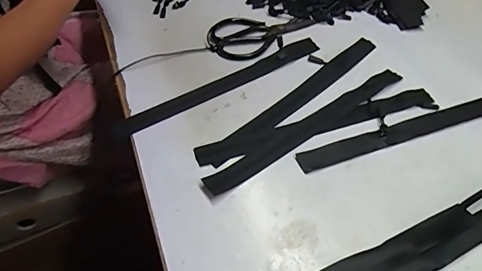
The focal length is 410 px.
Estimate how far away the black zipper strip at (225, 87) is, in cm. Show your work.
Endpoints: (114, 134), (313, 43)
Actual span: about 33.5 cm
Span in the image = sqrt((313 - 114)^2 + (134 - 43)^2) = 219 px
Distance = focal length * actual span / span in the image = 410 * 33.5 / 219 = 62.7 cm
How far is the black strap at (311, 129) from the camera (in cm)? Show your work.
Endpoints: (206, 187), (399, 75)
Actual span: about 31.2 cm
Span in the image = sqrt((399 - 206)^2 + (187 - 75)^2) = 223 px
Distance = focal length * actual span / span in the image = 410 * 31.2 / 223 = 57.4 cm
